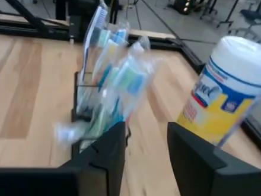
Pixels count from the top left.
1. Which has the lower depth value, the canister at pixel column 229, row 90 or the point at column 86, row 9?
canister at pixel column 229, row 90
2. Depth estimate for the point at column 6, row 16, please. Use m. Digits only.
0.655
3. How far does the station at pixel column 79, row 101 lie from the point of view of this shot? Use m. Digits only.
0.341
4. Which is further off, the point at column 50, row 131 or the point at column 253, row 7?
point at column 253, row 7
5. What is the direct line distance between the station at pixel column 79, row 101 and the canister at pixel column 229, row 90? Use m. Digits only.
0.250
